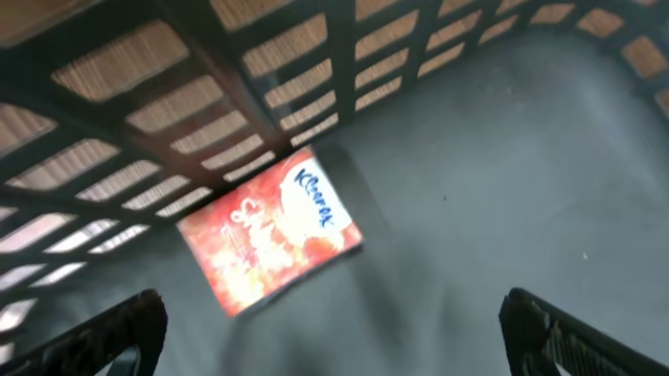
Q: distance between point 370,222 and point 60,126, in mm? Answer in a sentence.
The 3D distance between point 370,222 and point 60,126 comes to 142 millimetres.
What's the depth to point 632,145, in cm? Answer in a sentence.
From where the picture was taken, point 632,145 is about 18.8 centimetres away.
